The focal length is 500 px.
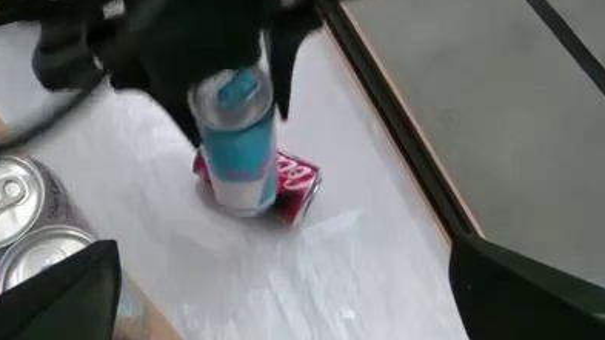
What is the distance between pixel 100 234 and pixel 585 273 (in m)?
1.453

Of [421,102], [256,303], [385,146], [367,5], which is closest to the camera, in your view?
[256,303]

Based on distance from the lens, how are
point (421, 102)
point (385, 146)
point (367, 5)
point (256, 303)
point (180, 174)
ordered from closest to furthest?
point (256, 303)
point (180, 174)
point (385, 146)
point (421, 102)
point (367, 5)

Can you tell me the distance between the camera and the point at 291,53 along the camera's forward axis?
0.917ft

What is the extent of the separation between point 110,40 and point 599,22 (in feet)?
7.115

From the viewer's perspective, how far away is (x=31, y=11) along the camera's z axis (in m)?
0.600

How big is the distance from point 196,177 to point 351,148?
180 mm

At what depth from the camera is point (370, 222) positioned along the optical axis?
1.793 ft

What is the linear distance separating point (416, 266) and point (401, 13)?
4.998 ft

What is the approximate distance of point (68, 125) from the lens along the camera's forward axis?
542 mm

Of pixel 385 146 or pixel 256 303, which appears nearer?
pixel 256 303

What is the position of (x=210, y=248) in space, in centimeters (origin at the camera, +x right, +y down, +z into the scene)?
(-9.6, 8.1, 50.6)

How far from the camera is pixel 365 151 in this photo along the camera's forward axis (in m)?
0.585

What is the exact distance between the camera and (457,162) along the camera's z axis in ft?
5.317

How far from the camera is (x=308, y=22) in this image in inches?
10.18

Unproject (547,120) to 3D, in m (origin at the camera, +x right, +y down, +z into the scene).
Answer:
(0.792, -0.159, 1.745)

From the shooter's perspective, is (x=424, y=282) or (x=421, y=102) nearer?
(x=424, y=282)

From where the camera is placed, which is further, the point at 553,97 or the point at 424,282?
the point at 553,97

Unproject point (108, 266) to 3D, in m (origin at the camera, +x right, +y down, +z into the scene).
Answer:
(-0.036, 0.018, 0.089)

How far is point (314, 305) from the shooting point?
498 millimetres

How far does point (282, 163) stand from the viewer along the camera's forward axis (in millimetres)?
489

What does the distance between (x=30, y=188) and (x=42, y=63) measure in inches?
2.46

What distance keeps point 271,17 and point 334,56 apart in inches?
15.66
